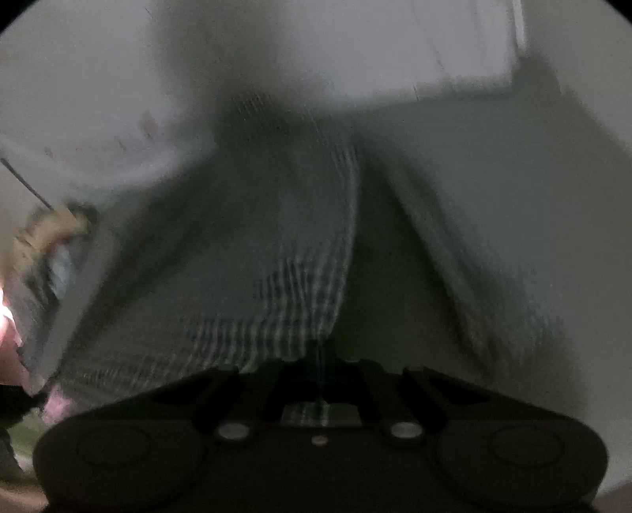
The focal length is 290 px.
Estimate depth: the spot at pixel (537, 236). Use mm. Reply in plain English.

The spot at pixel (537, 236) appears at a camera distance of 209 millimetres.

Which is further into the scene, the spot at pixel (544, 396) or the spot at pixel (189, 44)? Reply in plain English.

Given the spot at pixel (544, 396) and the spot at pixel (189, 44), the farther one from the lens is the spot at pixel (189, 44).

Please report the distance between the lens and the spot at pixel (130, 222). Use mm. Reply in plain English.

The image puts the spot at pixel (130, 222) at a depth of 549 millimetres.

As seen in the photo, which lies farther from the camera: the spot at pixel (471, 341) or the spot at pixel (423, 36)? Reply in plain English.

Out of the spot at pixel (471, 341) and the spot at pixel (423, 36), the one further from the camera is the spot at pixel (423, 36).

